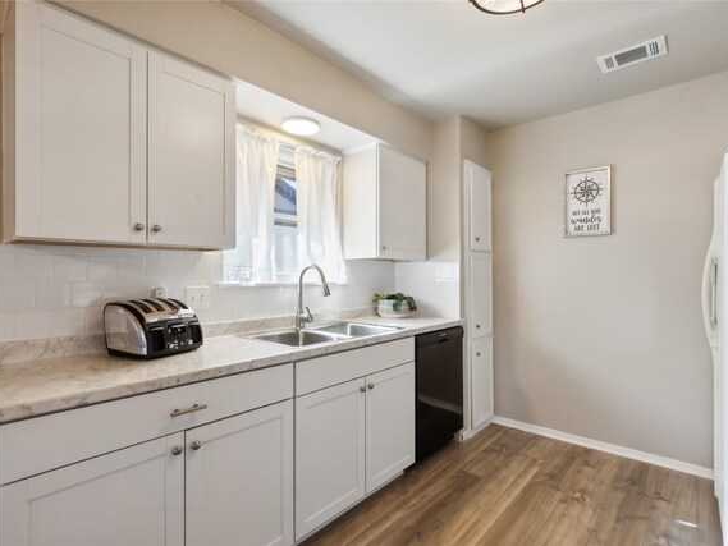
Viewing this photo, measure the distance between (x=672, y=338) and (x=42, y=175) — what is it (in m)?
3.33

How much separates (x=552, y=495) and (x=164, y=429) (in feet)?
6.73

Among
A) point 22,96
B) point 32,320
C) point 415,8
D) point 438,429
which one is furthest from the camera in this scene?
point 438,429

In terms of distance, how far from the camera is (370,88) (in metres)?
2.49

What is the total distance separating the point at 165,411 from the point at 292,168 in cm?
175

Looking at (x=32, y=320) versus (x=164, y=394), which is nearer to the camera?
(x=164, y=394)

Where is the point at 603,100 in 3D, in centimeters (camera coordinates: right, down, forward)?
(165, -119, 269)

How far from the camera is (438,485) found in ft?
7.40

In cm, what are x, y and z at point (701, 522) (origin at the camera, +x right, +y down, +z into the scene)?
(165, 122, 192)

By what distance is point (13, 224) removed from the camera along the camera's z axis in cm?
127

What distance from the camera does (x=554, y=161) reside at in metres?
2.95

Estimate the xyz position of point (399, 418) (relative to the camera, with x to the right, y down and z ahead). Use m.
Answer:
(0.20, 0.84, 2.24)

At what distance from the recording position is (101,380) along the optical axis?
1182 millimetres

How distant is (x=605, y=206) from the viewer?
2705 millimetres

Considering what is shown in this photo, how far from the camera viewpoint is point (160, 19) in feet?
5.02

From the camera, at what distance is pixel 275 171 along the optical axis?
2.39 meters

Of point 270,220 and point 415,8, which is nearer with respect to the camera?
point 415,8

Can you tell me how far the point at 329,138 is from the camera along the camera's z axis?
2.56m

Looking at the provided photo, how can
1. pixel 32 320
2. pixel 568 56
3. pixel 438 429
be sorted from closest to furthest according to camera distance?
pixel 32 320
pixel 568 56
pixel 438 429

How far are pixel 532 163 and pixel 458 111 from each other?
0.73 m

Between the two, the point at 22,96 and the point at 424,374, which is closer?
the point at 22,96

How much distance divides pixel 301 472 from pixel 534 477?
1.51m

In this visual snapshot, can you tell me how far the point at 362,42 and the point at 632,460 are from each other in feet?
10.0
